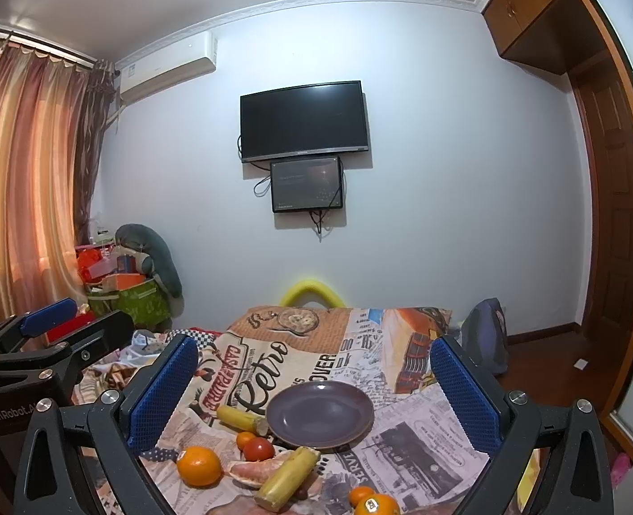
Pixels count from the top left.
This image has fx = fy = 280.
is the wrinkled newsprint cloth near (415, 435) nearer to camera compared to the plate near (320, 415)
Yes
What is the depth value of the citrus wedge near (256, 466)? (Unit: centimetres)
29.3 centimetres from the camera.
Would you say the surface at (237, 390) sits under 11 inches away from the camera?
No
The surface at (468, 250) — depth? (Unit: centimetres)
Roughly 148.9 centimetres.
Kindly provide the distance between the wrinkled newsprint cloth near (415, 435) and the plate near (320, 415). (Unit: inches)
roughly 7.0 inches
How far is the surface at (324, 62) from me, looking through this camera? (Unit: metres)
It's 1.415 metres away.
